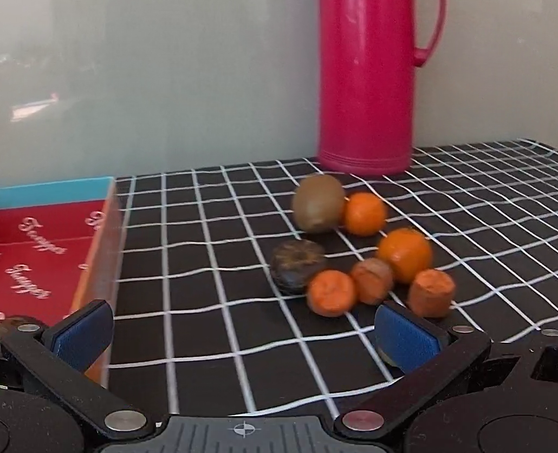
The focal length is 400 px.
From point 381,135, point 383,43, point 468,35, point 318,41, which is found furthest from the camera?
point 468,35

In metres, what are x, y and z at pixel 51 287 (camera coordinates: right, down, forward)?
(-0.172, 0.049, 0.272)

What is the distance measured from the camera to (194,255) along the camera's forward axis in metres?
0.328

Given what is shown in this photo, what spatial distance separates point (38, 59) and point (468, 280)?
0.558 m

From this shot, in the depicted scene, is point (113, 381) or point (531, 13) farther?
point (531, 13)

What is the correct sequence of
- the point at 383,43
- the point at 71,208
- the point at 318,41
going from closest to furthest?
the point at 71,208, the point at 383,43, the point at 318,41

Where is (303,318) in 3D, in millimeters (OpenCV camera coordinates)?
(16, 59, 255)

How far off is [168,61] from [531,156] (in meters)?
0.600

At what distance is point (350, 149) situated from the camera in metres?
0.499

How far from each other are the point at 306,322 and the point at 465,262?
15.2 cm

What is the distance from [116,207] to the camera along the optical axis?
0.309m

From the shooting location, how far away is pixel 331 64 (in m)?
0.476

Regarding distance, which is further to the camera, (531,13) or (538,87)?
(538,87)

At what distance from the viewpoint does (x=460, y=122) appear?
65.1 cm

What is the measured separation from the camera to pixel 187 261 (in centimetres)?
31.8

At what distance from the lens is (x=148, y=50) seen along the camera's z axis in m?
0.480

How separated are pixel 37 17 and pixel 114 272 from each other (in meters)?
0.393

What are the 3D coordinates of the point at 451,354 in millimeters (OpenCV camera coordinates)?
(40, 30, 84)

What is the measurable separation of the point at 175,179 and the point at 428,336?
1.414 feet

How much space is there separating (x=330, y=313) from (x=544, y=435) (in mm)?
201

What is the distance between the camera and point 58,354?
0.089 metres

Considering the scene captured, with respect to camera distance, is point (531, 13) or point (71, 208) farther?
point (531, 13)

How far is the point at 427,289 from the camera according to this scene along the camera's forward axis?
0.248 metres
